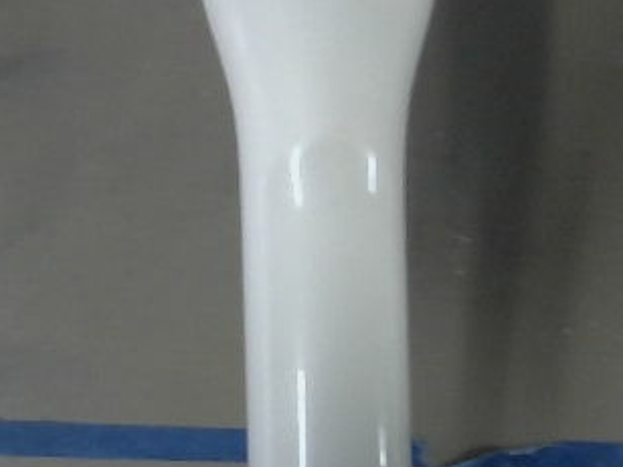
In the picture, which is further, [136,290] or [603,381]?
[603,381]

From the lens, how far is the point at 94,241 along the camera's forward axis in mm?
237

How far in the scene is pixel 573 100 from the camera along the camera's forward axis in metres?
0.249

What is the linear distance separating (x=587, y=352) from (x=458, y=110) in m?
0.080

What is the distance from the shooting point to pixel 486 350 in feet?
0.862

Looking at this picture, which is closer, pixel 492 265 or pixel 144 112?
pixel 144 112

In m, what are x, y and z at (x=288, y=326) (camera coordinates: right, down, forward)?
(-0.003, 0.012, 0.123)

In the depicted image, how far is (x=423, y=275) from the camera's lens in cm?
25.5

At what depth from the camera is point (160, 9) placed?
0.227 meters

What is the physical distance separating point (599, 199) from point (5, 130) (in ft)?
0.515

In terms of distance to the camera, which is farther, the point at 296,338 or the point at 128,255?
the point at 128,255

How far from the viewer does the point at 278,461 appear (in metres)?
0.125

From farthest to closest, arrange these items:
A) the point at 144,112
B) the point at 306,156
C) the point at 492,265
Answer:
the point at 492,265
the point at 144,112
the point at 306,156

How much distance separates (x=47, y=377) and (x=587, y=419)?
0.152 metres

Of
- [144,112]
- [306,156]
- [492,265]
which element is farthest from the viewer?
[492,265]

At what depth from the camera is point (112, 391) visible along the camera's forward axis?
24.7cm

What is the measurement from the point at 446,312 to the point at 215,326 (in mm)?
63

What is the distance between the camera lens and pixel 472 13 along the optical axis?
0.240 meters

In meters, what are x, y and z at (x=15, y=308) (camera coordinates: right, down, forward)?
(-0.076, 0.019, 0.237)

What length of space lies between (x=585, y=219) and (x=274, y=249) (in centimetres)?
15.7

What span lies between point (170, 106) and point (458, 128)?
75 millimetres

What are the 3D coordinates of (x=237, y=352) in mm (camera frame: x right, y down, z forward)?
(-20, 32, 250)

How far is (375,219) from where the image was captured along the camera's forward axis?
12.2 centimetres
